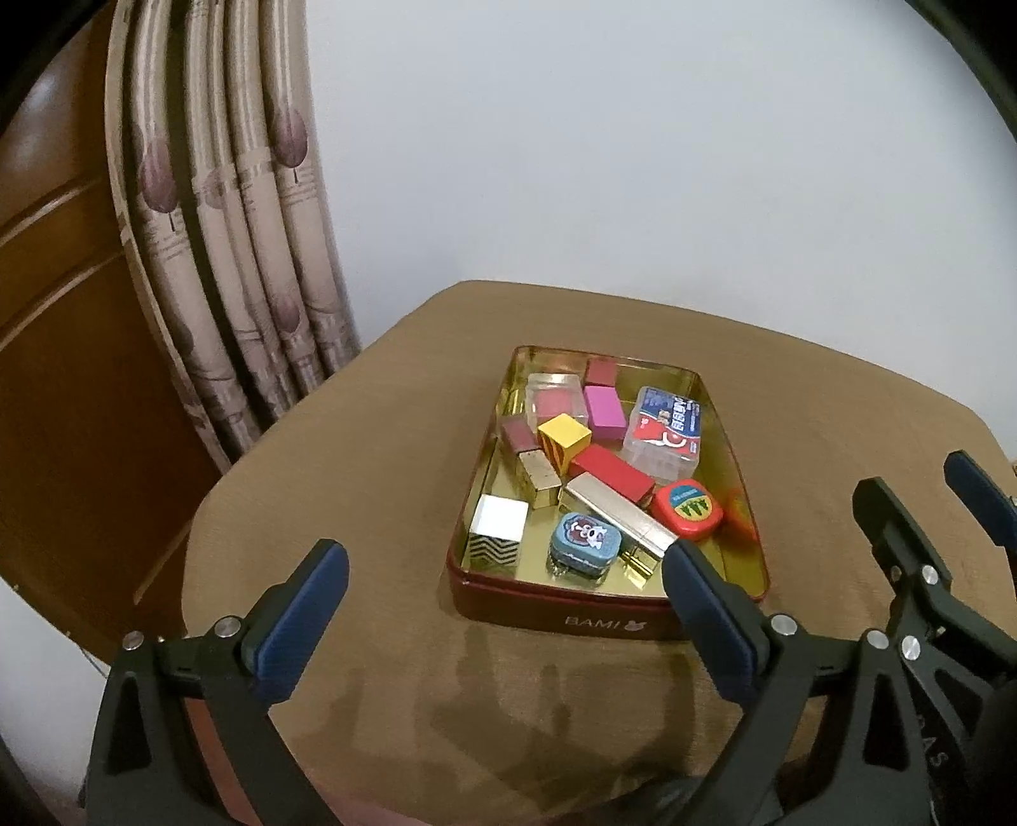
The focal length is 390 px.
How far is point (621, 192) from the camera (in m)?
0.514
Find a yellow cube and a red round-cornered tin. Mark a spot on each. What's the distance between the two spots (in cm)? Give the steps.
Yellow cube: pixel (564, 434), depth ≈ 28.6 cm
Red round-cornered tin: pixel (688, 509), depth ≈ 23.6 cm
Gap in the image plane ≈ 9.4 cm
Depth gap = 28.6 - 23.6 = 5.0 cm
Distance = √(gap in the image plane² + depth gap²) = √(9.4² + 5.0²) = 10.6 cm
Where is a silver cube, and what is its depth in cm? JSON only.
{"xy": [499, 526], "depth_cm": 21.7}
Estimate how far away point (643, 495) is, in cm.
25.8
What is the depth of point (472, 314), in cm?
54.9
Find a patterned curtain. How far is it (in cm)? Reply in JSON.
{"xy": [242, 255], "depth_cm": 57.0}
